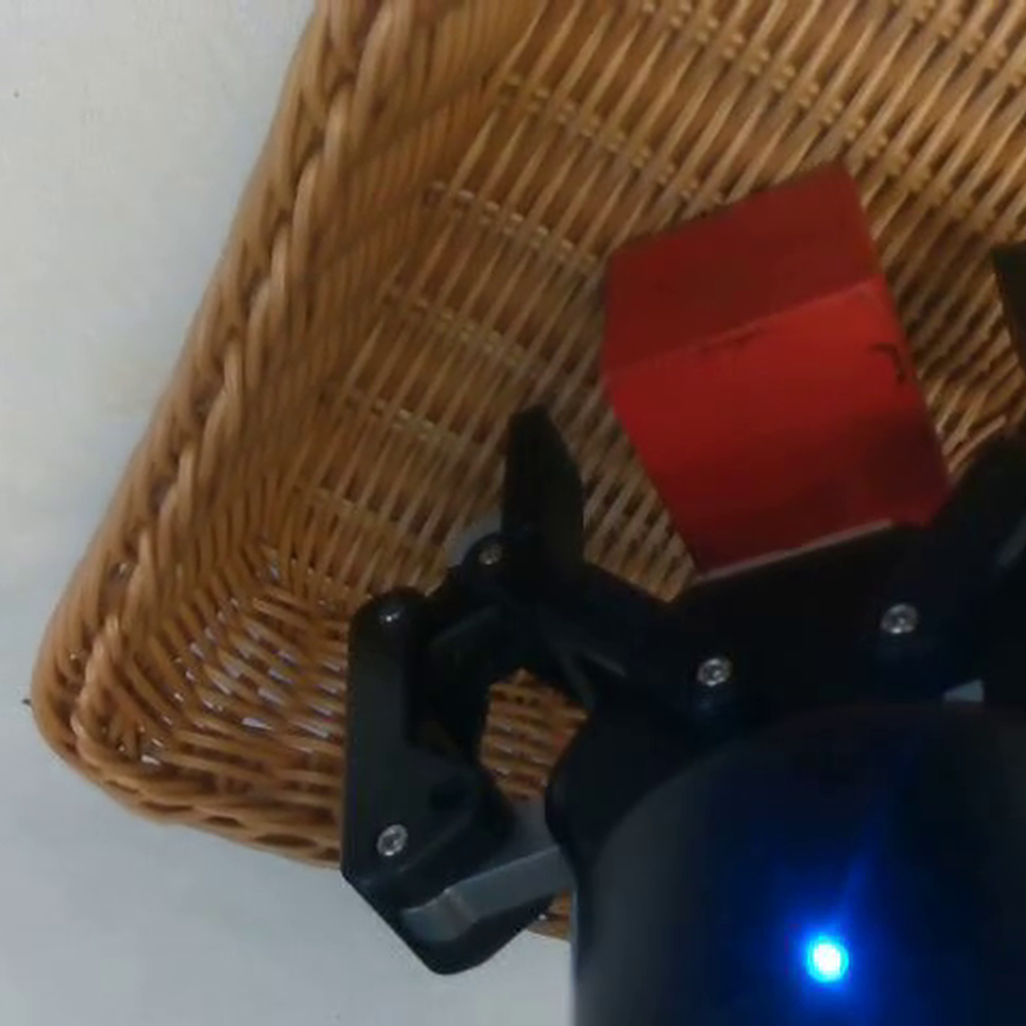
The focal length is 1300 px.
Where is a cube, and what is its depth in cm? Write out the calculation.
Position in the image: (768, 364)
Opposite edges: (623, 425), (903, 332)
Apparent span = sqrt((903 - 623)^2 + (425 - 332)^2) = 295 px
Real span ≈ 4.8 cm
Depth = focal length * real span / apparent span = 1300 * 4.8 / 295 = 21.2 cm
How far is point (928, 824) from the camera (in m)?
0.11
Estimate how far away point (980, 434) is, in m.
0.28
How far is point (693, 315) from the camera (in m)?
0.22
